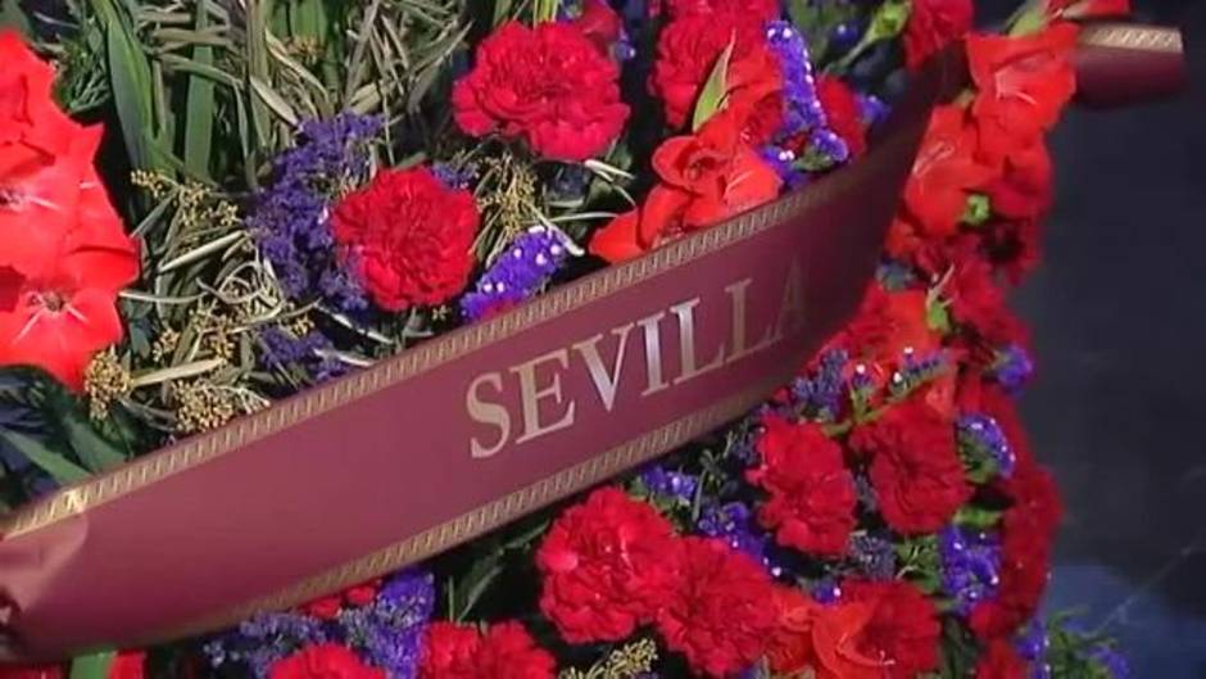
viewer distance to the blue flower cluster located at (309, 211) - 63.1 in
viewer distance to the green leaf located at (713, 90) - 65.0 in
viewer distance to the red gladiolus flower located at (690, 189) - 64.5 in
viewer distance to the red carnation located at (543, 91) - 63.0 in
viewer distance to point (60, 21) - 67.2 in
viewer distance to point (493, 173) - 64.6 in
